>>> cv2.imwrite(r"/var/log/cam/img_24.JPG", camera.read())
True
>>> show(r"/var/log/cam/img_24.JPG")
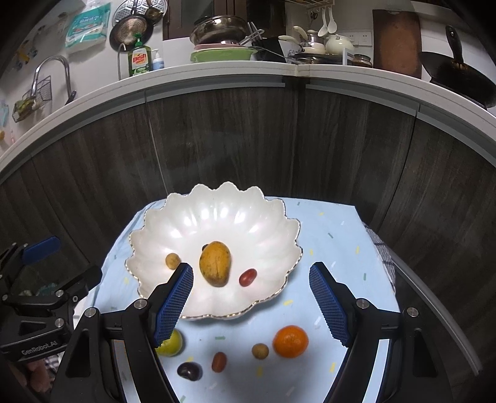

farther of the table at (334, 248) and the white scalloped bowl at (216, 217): The white scalloped bowl.
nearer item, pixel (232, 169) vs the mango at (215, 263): The mango at (215, 263).
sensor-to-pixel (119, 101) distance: 31.5 cm.
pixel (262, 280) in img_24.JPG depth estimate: 27.7 cm.
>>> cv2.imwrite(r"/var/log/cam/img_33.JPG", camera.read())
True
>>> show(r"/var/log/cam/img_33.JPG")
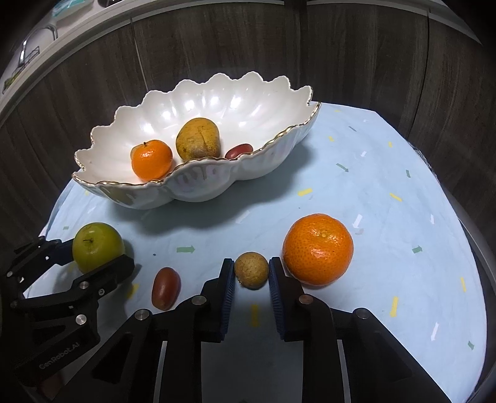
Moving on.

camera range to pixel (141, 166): 16.5 cm.
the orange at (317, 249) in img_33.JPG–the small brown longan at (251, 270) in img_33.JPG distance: 3.9 cm.
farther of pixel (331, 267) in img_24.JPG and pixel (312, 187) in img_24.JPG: Pixel (312, 187) in img_24.JPG.
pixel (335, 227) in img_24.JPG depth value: 37.5 cm.
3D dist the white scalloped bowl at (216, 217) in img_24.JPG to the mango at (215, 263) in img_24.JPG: 13.4 cm.
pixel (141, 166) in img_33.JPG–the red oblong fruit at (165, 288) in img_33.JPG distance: 12.4 cm.
